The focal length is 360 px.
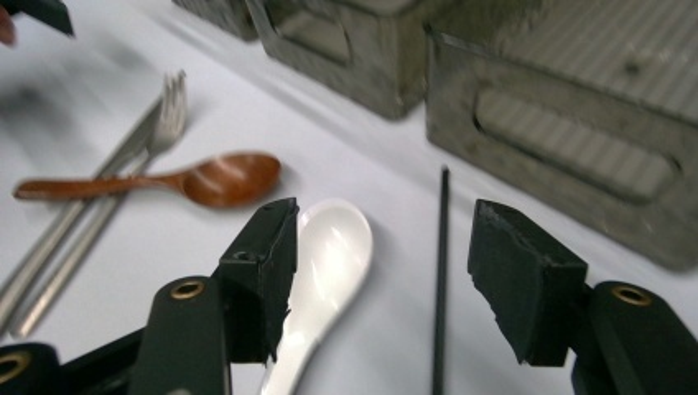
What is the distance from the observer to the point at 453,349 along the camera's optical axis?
158 millimetres

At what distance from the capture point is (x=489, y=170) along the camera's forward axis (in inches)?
8.00

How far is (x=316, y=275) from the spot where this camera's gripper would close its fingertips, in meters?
0.075

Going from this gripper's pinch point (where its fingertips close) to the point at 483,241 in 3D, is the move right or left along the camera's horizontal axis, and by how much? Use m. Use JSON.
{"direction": "right", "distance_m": 0.027}

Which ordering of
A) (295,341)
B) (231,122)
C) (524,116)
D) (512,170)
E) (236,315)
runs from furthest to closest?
(231,122), (524,116), (512,170), (295,341), (236,315)

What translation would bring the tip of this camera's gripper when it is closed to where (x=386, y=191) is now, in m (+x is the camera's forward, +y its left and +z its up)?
(0.098, -0.013, 0.010)

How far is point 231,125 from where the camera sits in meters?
0.266

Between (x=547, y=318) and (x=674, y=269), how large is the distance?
0.473 ft

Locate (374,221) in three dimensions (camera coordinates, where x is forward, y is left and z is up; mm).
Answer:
(201, -14, -13)

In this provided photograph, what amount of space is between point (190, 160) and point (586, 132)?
0.846ft

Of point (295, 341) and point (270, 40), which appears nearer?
point (295, 341)

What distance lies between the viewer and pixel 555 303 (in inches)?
2.74

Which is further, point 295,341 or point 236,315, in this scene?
point 295,341

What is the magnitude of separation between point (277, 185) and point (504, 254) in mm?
166

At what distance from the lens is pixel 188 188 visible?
0.719 ft

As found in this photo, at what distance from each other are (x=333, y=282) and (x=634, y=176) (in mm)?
171

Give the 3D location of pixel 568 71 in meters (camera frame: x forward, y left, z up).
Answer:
(0.243, -0.150, 0.086)

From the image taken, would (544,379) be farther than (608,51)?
No

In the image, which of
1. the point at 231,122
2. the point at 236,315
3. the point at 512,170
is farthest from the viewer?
the point at 231,122

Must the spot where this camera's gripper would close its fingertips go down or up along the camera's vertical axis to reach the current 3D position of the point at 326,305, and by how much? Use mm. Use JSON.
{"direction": "down", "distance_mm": 44}

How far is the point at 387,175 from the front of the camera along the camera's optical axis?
217 mm

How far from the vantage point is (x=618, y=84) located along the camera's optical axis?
0.753 feet

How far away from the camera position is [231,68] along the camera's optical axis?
0.308 metres

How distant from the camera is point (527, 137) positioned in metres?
0.218

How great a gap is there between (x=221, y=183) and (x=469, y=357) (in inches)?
6.38

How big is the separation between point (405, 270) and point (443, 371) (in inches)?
1.91

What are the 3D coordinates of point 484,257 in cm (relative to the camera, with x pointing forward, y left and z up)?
(9.4, -3.6, -1.6)
